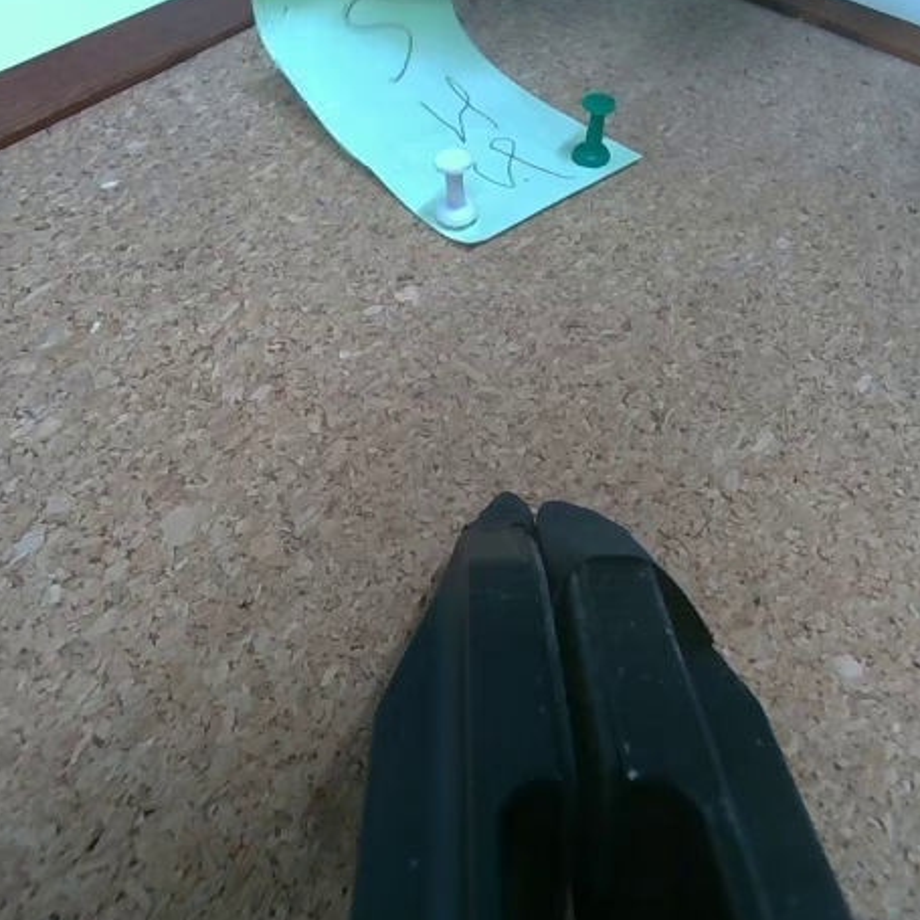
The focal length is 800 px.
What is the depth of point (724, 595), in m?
0.10
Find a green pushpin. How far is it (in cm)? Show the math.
Location: (595, 128)
Endpoints: (589, 167), (598, 93)
Apparent size = √((598 - 589)² + (167 - 93)²) = 75 px
True size ≈ 1.4 cm
Distance from the camera = focal length · true size / apparent size = 800 · 1.4 / 75 = 14.9 cm
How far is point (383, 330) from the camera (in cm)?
12.7
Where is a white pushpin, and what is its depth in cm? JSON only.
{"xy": [455, 182], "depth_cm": 13.9}
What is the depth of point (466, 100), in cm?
16.8
